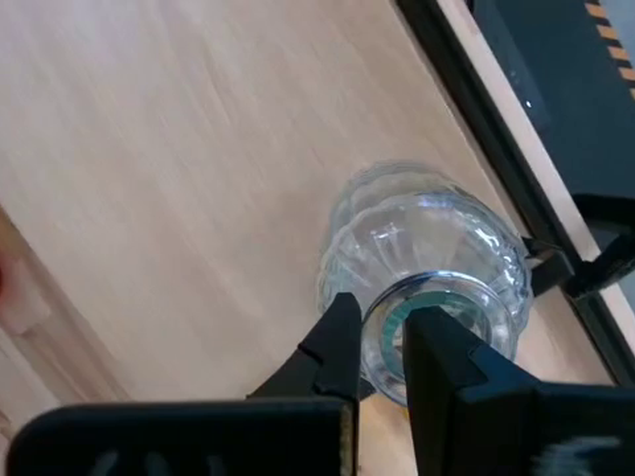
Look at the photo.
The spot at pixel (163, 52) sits 7.5 inches from the camera.
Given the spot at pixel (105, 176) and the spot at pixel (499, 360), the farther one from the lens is the spot at pixel (105, 176).
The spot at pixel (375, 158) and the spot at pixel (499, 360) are 5.4 inches apart.
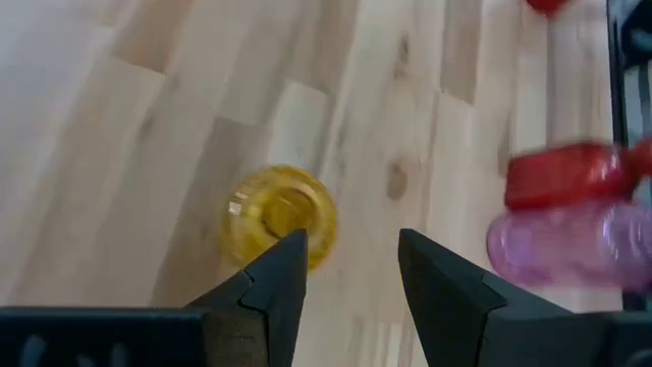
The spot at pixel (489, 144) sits 12.4 inches from the camera.
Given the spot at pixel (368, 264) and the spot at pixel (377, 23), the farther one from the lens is the spot at pixel (377, 23).
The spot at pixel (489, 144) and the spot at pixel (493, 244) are 3.8 inches apart.
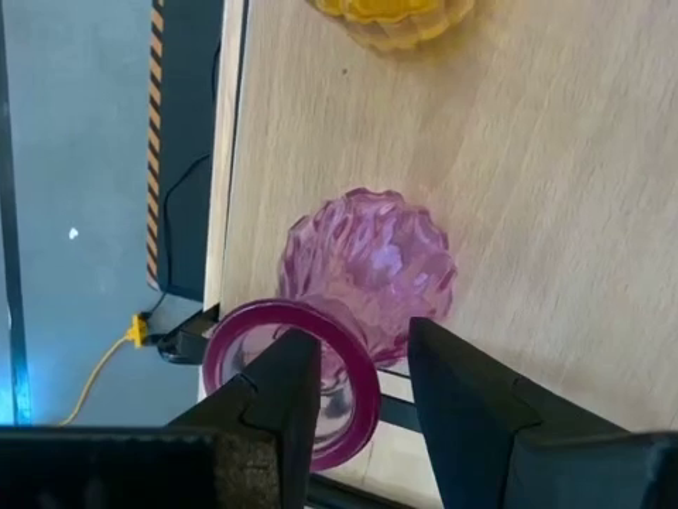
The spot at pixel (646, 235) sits 6.4 inches from the camera.
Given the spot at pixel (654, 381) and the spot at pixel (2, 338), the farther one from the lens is the spot at pixel (2, 338).
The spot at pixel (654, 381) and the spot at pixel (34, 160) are 68.1 inches apart.
